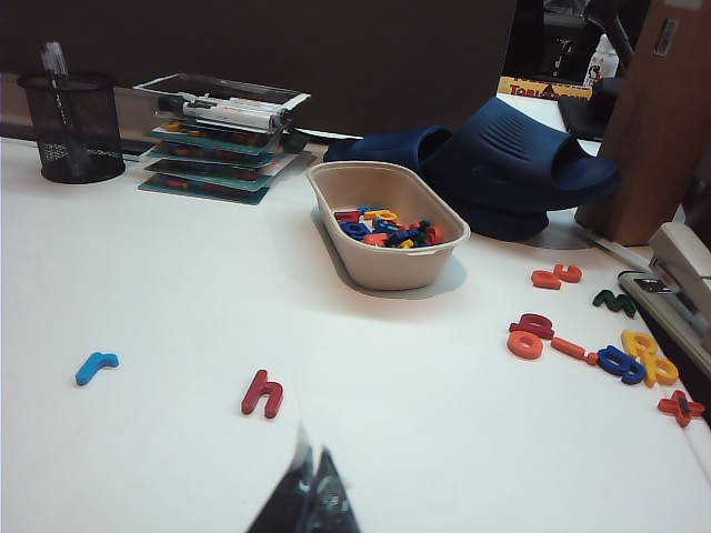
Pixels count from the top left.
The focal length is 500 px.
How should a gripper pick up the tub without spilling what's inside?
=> Grip the rim and keep it level.
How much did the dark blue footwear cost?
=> The photo can't tell us the price.
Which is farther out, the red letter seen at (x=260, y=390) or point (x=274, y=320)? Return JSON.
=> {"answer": "point (x=274, y=320)"}
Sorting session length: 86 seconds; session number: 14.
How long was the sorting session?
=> 86 seconds
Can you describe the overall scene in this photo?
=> A white tabletop has colourful letter pieces scattered on it, with more of them in a beige tub. Behind them are a black mesh pen holder, a stack of flat packs with markers on top, and dark blue slip-on footwear. A dark gripper tip pokes in at the bottom edge.
